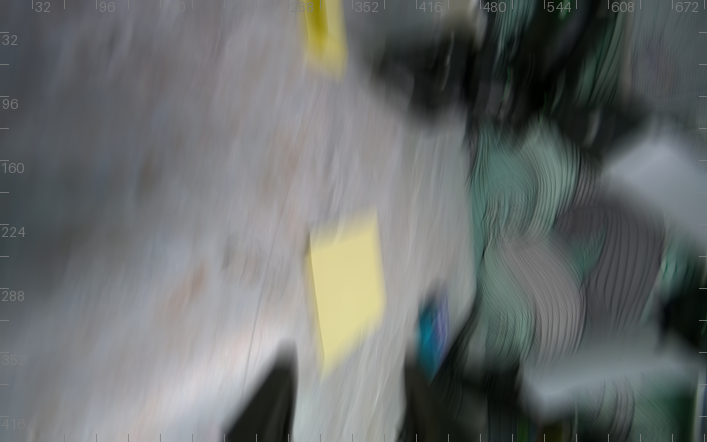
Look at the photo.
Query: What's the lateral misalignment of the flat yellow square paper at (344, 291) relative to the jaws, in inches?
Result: 0.2 inches left.
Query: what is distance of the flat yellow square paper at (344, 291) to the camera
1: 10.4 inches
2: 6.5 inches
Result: 1
